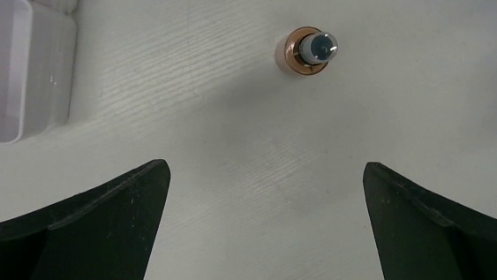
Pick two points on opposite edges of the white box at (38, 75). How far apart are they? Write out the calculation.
Real span ≈ 8.6 cm
Opposite edges: (38, 3), (38, 132)
Span in the image = 132 - 3 = 129 px
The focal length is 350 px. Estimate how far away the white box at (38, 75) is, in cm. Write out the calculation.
Depth = focal length × real span / span in the image = 350 × 8.6 / 129 = 23.3 cm
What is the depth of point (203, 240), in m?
0.320
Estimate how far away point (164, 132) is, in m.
0.301
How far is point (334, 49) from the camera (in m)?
0.221
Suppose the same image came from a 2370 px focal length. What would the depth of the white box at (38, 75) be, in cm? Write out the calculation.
Depth = focal length × real span / span in the image = 2370 × 8.6 / 129 = 158.0 cm
